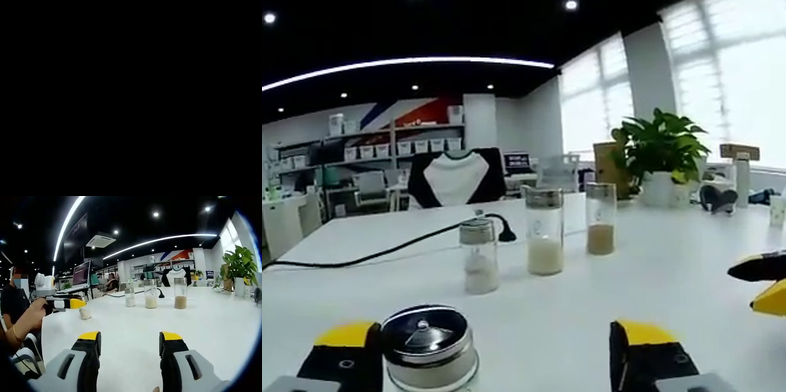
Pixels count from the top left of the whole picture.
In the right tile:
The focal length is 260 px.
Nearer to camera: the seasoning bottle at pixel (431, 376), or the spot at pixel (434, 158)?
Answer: The seasoning bottle at pixel (431, 376)
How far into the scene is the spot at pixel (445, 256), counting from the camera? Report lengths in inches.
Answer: 18 inches
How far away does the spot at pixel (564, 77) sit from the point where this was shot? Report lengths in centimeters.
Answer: 417 centimeters
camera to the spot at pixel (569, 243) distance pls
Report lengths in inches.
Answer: 20 inches
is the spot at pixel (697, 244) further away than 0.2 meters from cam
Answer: Yep
